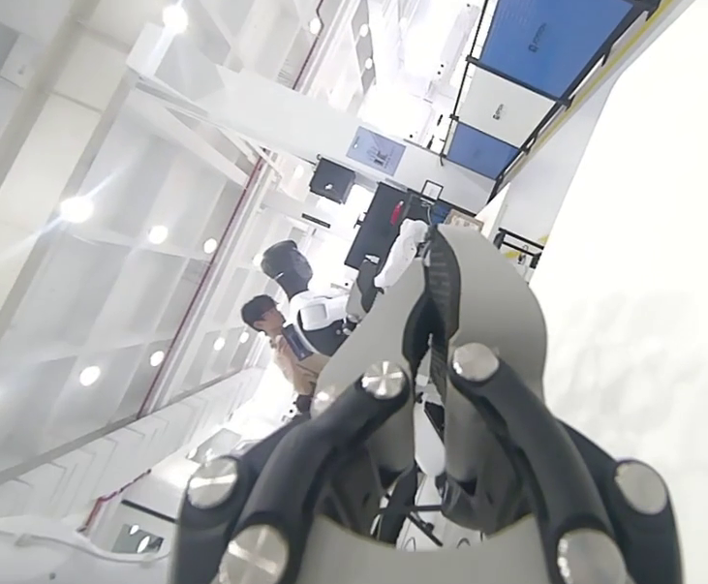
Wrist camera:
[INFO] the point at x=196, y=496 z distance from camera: 7.9 cm
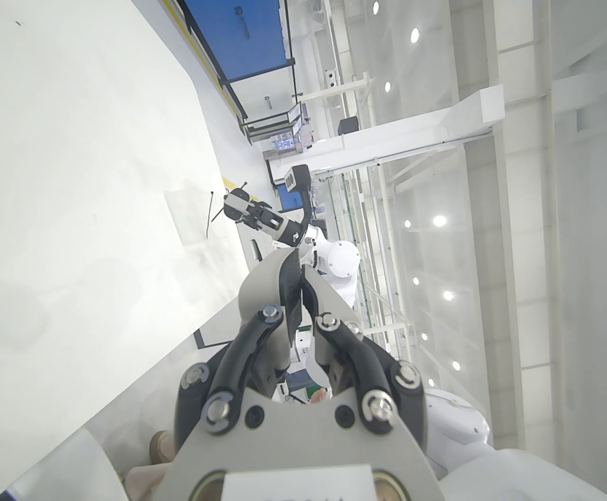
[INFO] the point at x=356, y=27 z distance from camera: 367.8 cm
